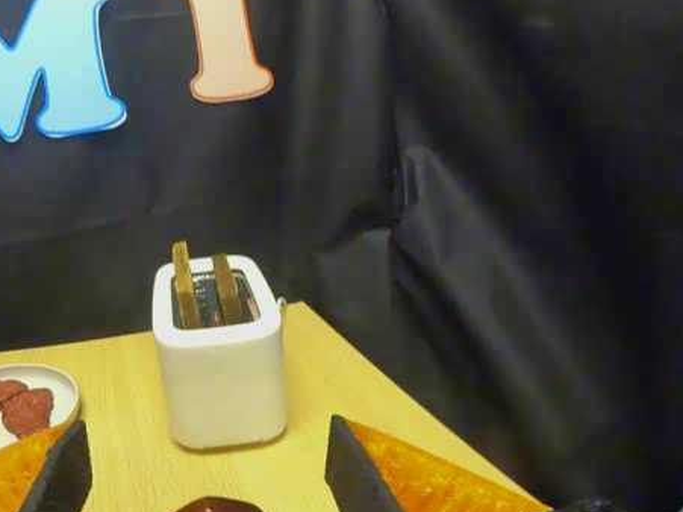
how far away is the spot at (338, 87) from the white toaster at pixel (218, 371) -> 752 millimeters
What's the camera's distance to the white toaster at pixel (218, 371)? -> 428 millimeters
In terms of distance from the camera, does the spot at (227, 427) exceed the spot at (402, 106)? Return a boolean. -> False
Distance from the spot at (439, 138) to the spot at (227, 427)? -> 723 millimeters
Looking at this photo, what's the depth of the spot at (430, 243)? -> 926 millimeters
